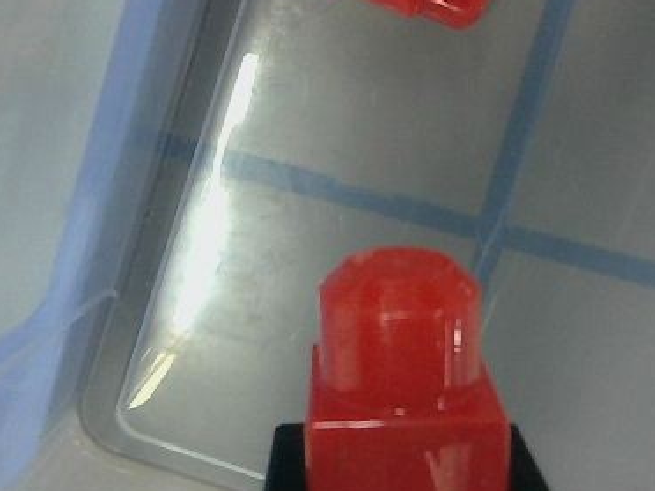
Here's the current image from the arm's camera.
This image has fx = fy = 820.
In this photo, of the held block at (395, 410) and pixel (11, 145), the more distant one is pixel (11, 145).
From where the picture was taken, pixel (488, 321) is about 324 millimetres away.
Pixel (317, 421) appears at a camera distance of 131 millimetres.
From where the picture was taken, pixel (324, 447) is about 131 millimetres away.
